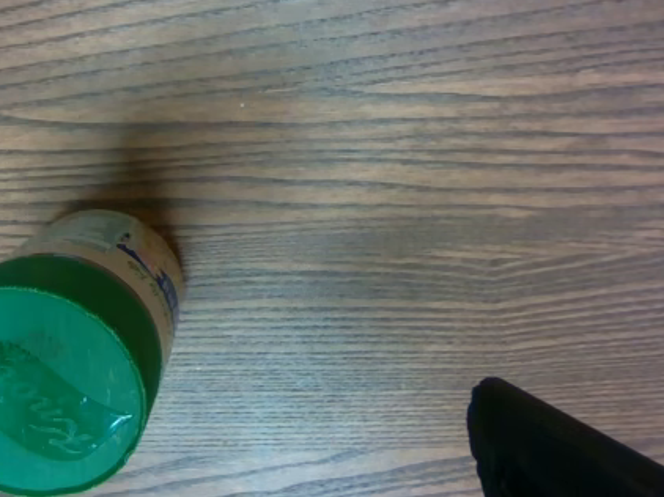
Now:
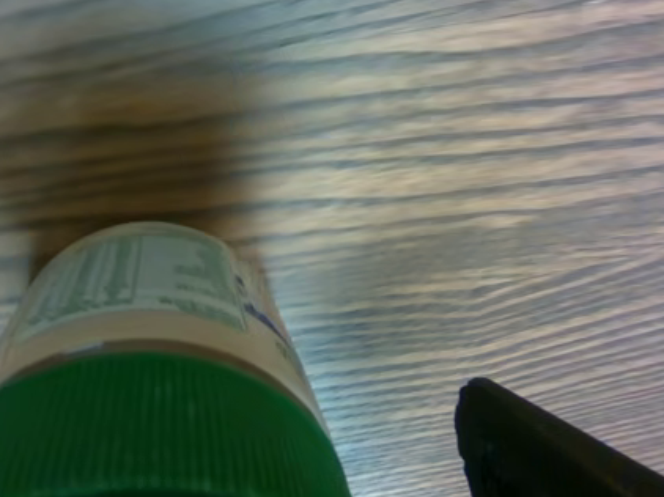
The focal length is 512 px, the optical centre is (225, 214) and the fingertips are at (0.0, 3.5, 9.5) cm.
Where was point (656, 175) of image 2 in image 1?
[633, 193]
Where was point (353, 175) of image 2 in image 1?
[412, 170]
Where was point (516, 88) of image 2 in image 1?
[530, 123]
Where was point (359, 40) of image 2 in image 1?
[424, 83]
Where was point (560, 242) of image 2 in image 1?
[558, 234]
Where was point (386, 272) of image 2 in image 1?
[430, 239]
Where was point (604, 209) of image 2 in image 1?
[593, 213]
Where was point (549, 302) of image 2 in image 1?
[549, 277]
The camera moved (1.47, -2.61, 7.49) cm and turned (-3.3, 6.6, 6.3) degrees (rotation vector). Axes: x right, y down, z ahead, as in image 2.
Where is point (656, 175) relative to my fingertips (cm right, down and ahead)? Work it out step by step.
In image 1: (633, 193)
Lens distortion: small
Without the rotation = (633, 193) rotated by (3.3, -6.6, -6.3) degrees = (541, 128)
Parallax in x = 541 − 656 = -115 px
Pixels from centre = 541 − 225 = 316 px
Depth = (focal length × move right − pixels from centre × move ahead) / parallax = (512 × 1.47 − 316 × 7.49) / (-115) = (752.64 − 2366.84) / (-115) = -1614.2 / (-115) = 14.0 cm
Right of the camera ≈ 12.0 cm
Down from the camera ≈ -1.1 cm
Offset = (right, down, depth) − fingertips = (12.0, -1.1, 14.0) − (0.0, 3.5, 9.5) = (12.0, -4.6, 4.5) cm
Between the fingers? no
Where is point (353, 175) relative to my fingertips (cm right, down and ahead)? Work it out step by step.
In image 1: (412, 170)
Lens distortion: small
Without the rotation = (412, 170) rotated by (3.3, -6.6, -6.3) degrees = (342, 126)
Parallax in y = 126 − 175 = -49 px
Pixels from centre = 126 − 214 = -88 px
Depth = (focal length × move down − pixels from centre × move ahead) / parallax = (512 × (-2.61) − (-88) × 7.49) / (-49) = (-1336.32 − (-659.12)) / (-49) = -677.2 / (-49) = 13.8 cm
Right of the camera = (x − centre x) × depth / focal length = (353 − 225) × 13.8 / 512 = 3.5 cm
Down from the camera = (y − centre y) × depth / focal length = (175 − 214) × 13.8 / 512 = -1.1 cm
Offset = (right, down, depth) − fingertips = (3.5, -1.1, 13.8) − (0.0, 3.5, 9.5) = (3.5, -4.6, 4.3) cm
Between the fingers? no
